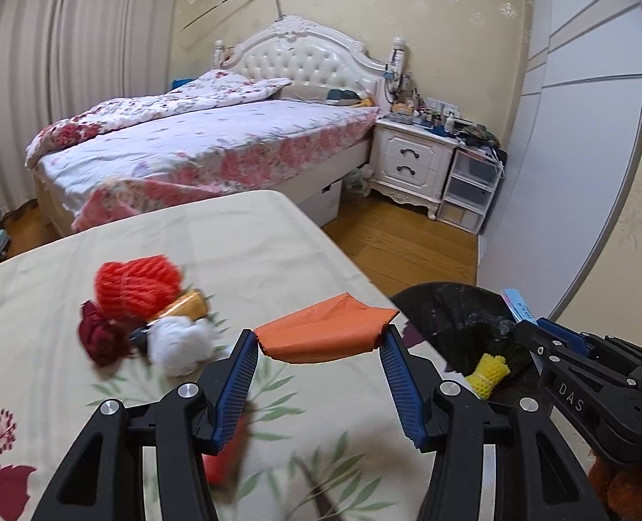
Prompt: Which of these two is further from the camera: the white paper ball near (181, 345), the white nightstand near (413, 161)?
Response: The white nightstand.

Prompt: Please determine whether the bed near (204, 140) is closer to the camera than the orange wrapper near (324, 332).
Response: No.

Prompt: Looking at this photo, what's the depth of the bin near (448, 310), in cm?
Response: 38.7 cm.

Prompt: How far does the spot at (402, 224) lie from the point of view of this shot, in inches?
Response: 66.7 in.

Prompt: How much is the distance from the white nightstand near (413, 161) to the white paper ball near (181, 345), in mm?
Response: 1780 mm.

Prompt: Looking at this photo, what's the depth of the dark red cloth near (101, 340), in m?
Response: 0.157 m.

